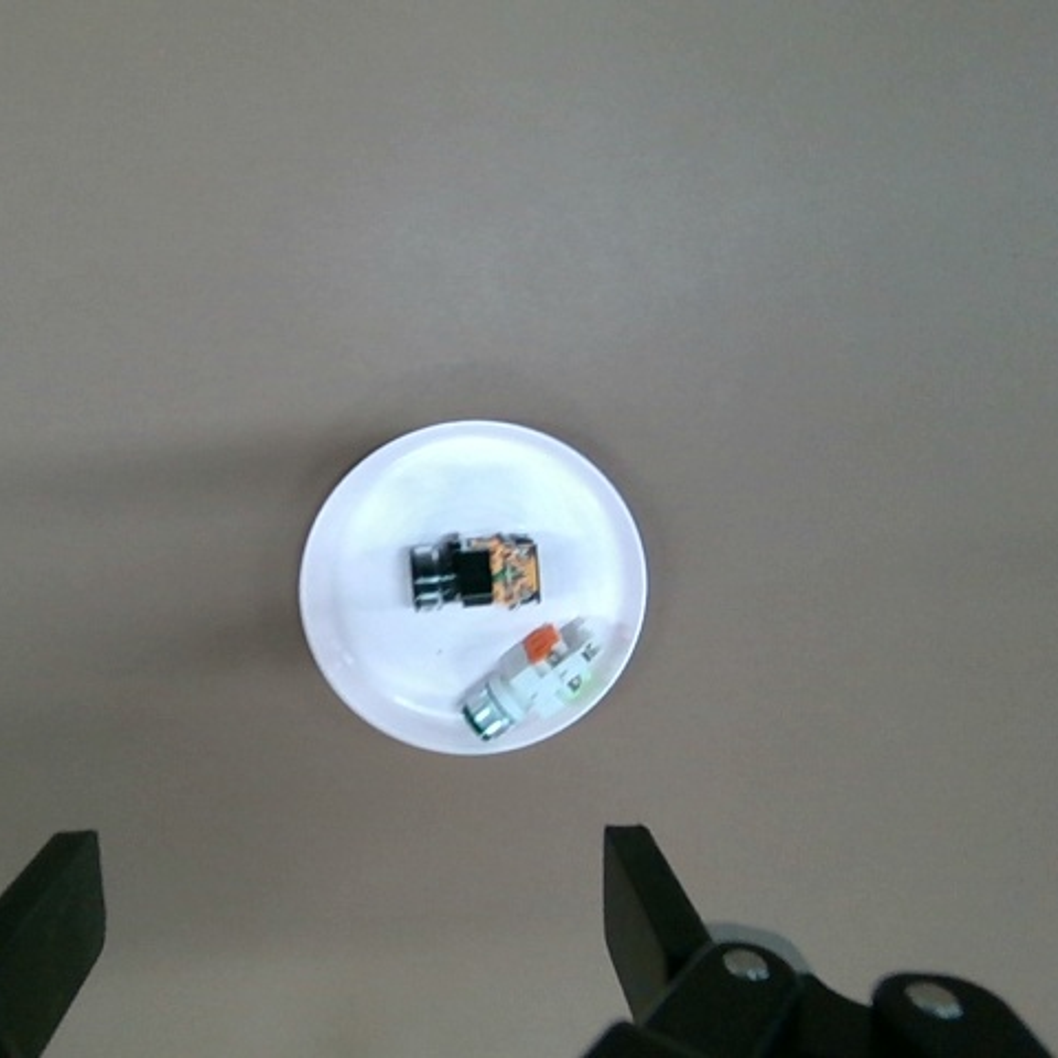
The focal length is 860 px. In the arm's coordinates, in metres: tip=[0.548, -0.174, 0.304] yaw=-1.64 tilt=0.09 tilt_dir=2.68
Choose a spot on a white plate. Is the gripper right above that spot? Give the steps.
White plate: at (400, 666)
Spot straight below the gripper: (402, 531)
Gap right in the image ~ -0.002 m
Gap up in the image ~ -0.078 m
Image right, in the arm's axes = (cos(yaw), sin(yaw)) = (cos(-1.64), sin(-1.64)) = (-0.069, -0.998)
Image up, in the arm's axes = (-sin(yaw), cos(yaw)) = (0.998, -0.069)
Move = gap right * image right + gap up * image up = -0.002 * (-0.069, -0.998) + (-0.078) * (0.998, -0.069) = (-0.078, 0.007) m
Goal = tip + move = (0.548, -0.174) + (-0.078, 0.007) = (0.470, -0.167) m
Distance to move = sqrt((-0.078)**2 + 0.007**2) = 0.078 m
Lined up (within 0.02 m)? 0.078 >= 0.02, so no
